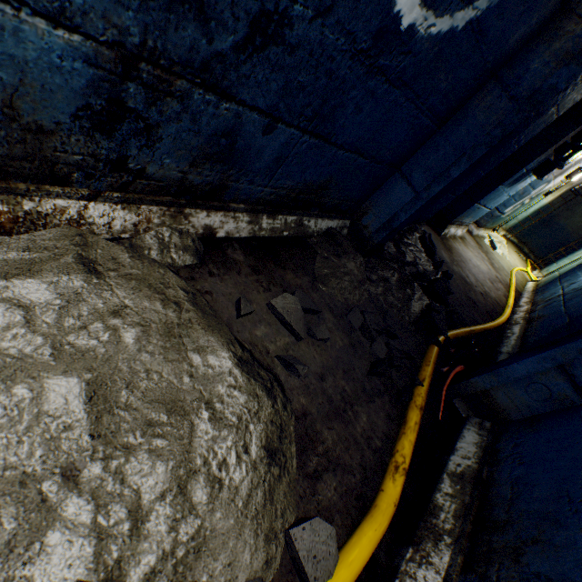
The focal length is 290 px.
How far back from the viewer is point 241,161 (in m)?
1.21

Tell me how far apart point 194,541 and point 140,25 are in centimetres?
123

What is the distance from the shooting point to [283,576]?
851 mm

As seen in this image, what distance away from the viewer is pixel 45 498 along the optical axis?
64 centimetres

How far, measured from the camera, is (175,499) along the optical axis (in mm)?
736

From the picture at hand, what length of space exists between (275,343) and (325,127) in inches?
38.7

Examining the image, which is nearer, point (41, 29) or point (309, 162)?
point (41, 29)

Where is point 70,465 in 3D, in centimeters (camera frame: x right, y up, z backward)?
(-54, -43, -71)

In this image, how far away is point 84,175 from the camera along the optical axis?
92 centimetres

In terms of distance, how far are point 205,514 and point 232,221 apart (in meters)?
1.17

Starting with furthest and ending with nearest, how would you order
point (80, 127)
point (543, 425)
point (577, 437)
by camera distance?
point (543, 425)
point (577, 437)
point (80, 127)

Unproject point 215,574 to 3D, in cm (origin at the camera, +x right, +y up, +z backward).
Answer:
(-19, -70, -72)

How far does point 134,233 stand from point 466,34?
1.60 m

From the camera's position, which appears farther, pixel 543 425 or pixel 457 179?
pixel 457 179

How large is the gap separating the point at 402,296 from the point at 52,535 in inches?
85.4

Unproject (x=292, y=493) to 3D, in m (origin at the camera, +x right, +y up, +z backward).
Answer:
(0.00, -0.69, -0.99)

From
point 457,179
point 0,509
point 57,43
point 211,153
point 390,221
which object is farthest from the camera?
point 390,221

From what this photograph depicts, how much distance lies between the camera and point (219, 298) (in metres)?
1.27

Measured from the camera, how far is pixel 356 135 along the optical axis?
144 centimetres

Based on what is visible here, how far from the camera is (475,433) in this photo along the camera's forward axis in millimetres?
1746

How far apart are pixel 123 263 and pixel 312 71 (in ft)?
3.03

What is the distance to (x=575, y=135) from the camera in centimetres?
353

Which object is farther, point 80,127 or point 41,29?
point 80,127
